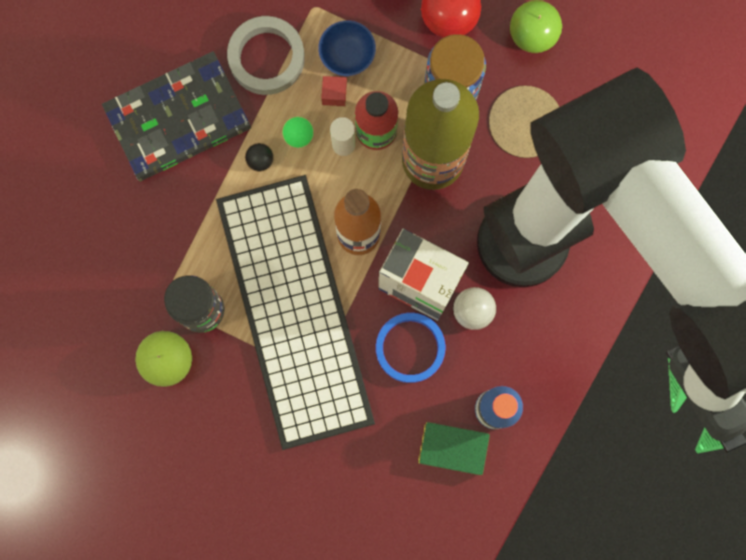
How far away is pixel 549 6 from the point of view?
1.67m

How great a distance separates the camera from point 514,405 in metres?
1.51

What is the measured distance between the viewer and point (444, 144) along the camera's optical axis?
1.45 metres

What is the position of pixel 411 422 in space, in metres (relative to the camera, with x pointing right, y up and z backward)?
(0.053, -0.194, -1.645)

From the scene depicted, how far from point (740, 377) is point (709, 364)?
32 millimetres

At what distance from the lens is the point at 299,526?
162.6 cm

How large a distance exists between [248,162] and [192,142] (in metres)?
0.09

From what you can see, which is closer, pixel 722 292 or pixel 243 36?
pixel 722 292

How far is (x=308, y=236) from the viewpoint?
1662mm

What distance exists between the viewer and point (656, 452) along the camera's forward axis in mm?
2482

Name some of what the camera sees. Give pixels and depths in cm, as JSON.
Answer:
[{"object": "keyboard", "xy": [295, 312], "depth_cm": 165.1}, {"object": "block", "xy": [334, 91], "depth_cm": 167.3}]

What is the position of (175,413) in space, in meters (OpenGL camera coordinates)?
(-0.269, -0.181, -1.646)

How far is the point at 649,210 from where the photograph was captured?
1062 millimetres

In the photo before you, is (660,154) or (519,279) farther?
(519,279)

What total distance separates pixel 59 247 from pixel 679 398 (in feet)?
2.85

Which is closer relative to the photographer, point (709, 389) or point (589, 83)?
point (709, 389)

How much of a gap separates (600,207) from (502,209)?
26.4cm

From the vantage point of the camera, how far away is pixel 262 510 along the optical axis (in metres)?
1.63
